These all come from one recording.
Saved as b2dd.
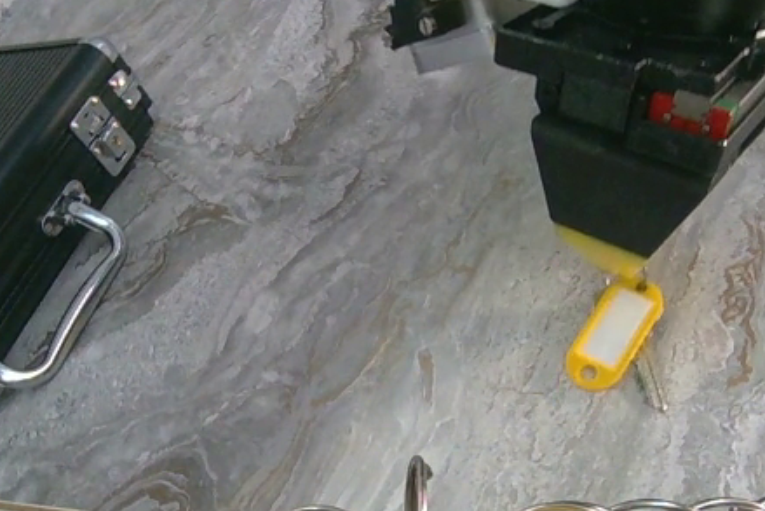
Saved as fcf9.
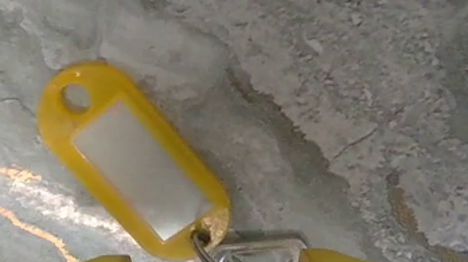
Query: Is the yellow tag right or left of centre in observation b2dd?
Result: Right.
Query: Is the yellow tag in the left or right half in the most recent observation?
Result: Left.
